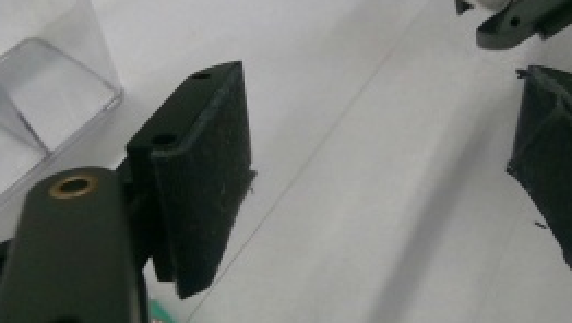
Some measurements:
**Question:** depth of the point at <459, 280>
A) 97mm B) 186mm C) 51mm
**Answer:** B

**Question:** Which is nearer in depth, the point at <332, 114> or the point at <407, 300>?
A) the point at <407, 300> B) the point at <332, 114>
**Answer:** A

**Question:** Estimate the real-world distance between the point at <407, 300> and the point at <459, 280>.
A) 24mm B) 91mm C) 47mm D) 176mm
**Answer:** A

